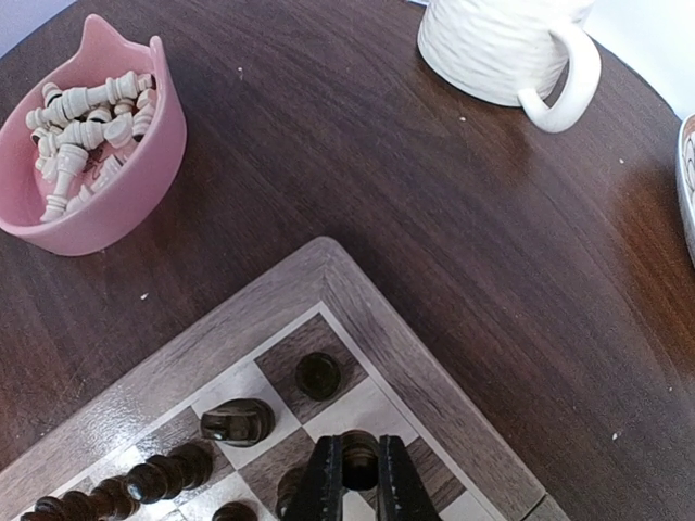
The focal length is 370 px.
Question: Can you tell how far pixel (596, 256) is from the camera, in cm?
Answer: 17.9 cm

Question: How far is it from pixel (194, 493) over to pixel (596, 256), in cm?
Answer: 22.7 cm

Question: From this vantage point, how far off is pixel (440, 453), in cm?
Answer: 12.0 cm

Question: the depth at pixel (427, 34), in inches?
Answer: 7.9 in

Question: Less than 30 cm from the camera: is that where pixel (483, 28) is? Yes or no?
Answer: yes

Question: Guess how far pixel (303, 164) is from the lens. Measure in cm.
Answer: 18.6 cm

